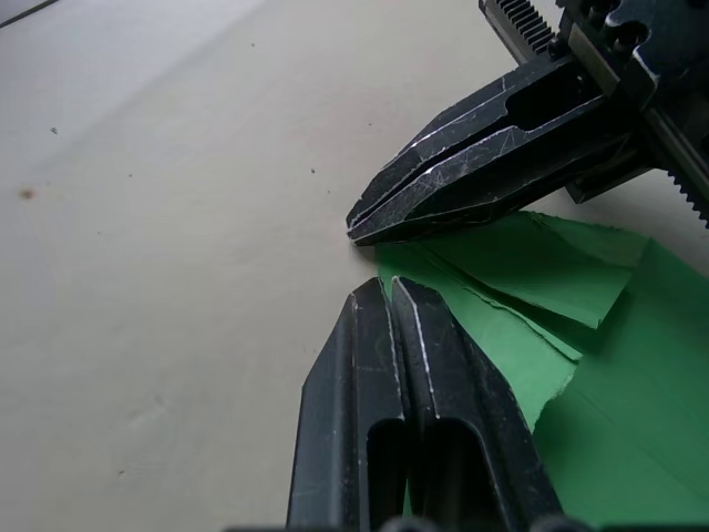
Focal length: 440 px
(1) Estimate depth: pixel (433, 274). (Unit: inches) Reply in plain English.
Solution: Pixel (433, 274) has a depth from the camera of 4.6 in.
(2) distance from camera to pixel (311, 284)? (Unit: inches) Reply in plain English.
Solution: Measured from the camera, pixel (311, 284) is 4.4 in away.
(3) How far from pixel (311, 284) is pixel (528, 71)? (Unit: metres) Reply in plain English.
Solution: The direct distance between pixel (528, 71) and pixel (311, 284) works out to 0.074 m.
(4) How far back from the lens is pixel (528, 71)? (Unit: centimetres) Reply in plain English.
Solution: Measured from the camera, pixel (528, 71) is 10.3 cm away.
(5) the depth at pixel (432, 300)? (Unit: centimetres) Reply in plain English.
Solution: Looking through the camera, pixel (432, 300) is about 8.0 cm away.
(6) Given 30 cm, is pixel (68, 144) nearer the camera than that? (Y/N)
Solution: Y
